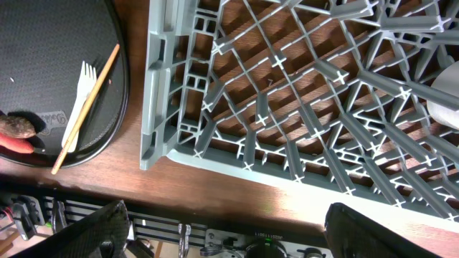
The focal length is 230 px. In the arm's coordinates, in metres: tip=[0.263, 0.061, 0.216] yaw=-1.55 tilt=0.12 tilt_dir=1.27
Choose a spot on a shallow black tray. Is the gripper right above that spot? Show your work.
Shallow black tray: at (58, 32)
Spot straight below the gripper: (248, 90)
Error right in the image ≈ -0.253 m
Error up in the image ≈ 0.069 m
Image right, in the arm's axes = (cos(yaw), sin(yaw)) = (cos(-1.55), sin(-1.55)) = (0.021, -1.000)
Image up, in the arm's axes = (-sin(yaw), cos(yaw)) = (1.000, 0.021)
Move = error right × image right + error up × image up = -0.253 × (0.021, -1.000) + 0.069 × (1.000, 0.021) = (0.064, 0.254) m
Target = tip + move = (0.263, 0.061) + (0.064, 0.254) = (0.327, 0.315) m
Distance to move = √(0.064² + 0.254²) = 0.262 m
Lined up (within 0.02 m)? 0.262 ≥ 0.02, so no
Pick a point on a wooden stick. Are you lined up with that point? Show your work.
Wooden stick: at (101, 79)
Spot straight below the gripper: (248, 90)
Error right in the image ≈ -0.199 m
Error up in the image ≈ 0.011 m
Image right, in the arm's axes = (cos(yaw), sin(yaw)) = (cos(-1.55), sin(-1.55)) = (0.021, -1.000)
Image up, in the arm's axes = (-sin(yaw), cos(yaw)) = (1.000, 0.021)
Move = error right × image right + error up × image up = -0.199 × (0.021, -1.000) + 0.011 × (1.000, 0.021) = (0.007, 0.199) m
Target = tip + move = (0.263, 0.061) + (0.007, 0.199) = (0.270, 0.260) m
Distance to move = √(0.007² + 0.199²) = 0.199 m
Lined up (within 0.02 m)? 0.199 ≥ 0.02, so no
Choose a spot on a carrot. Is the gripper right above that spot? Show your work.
Carrot: at (16, 144)
Spot straight below the gripper: (248, 90)
Error right in the image ≈ -0.361 m
Error up in the image ≈ -0.095 m
Image right, in the arm's axes = (cos(yaw), sin(yaw)) = (cos(-1.55), sin(-1.55)) = (0.021, -1.000)
Image up, in the arm's axes = (-sin(yaw), cos(yaw)) = (1.000, 0.021)
Move = error right × image right + error up × image up = -0.361 × (0.021, -1.000) + (-0.095) × (1.000, 0.021) = (-0.103, 0.359) m
Target = tip + move = (0.263, 0.061) + (-0.103, 0.359) = (0.160, 0.420) m
Distance to move = √((-0.103)² + 0.359²) = 0.373 m
Lined up (within 0.02 m)? 0.373 ≥ 0.02, so no
